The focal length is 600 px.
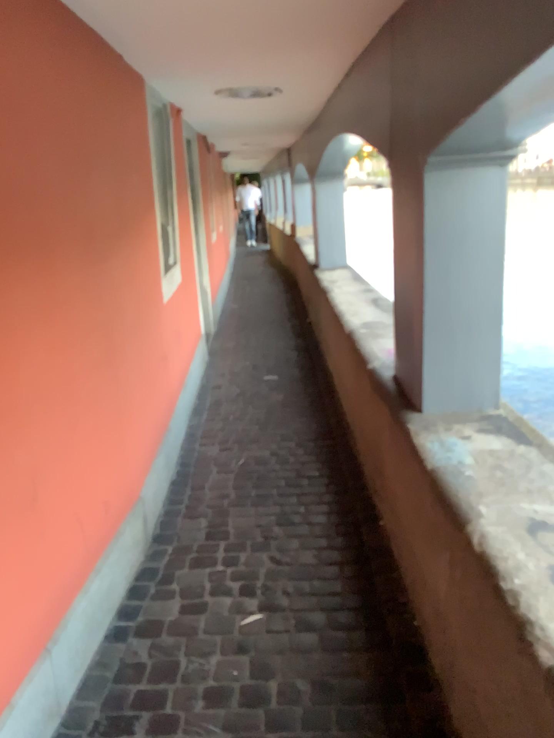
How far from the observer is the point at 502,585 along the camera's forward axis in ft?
4.10

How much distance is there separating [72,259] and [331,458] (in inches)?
72.3

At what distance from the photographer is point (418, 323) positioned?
2090 mm

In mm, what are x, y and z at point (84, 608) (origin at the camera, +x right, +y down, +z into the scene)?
(-586, 756, 1837)

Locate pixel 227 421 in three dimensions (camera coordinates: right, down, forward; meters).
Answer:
(-0.30, 0.38, 3.81)

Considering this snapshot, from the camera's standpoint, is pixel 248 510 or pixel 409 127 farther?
pixel 248 510

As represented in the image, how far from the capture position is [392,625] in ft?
6.48

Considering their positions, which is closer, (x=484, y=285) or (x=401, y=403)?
(x=484, y=285)

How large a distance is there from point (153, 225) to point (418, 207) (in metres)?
1.52

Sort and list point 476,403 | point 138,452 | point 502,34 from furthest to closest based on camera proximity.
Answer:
point 138,452 > point 476,403 > point 502,34

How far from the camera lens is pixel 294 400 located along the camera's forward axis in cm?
412

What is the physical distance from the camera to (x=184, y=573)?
2275 millimetres

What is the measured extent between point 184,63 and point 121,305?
1.12 meters

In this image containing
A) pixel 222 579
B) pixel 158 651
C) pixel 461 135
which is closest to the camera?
pixel 461 135

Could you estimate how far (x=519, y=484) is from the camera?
1.60 m

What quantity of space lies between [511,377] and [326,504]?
3.47 ft

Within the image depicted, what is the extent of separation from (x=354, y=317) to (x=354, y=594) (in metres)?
2.18

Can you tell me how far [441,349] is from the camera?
6.96ft

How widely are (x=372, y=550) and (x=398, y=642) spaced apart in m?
0.50

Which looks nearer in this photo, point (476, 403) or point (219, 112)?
point (476, 403)

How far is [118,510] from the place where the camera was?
2.20 metres

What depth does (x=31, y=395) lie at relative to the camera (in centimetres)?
159

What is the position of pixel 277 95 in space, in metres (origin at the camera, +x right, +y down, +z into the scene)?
(0.01, -1.60, 3.62)
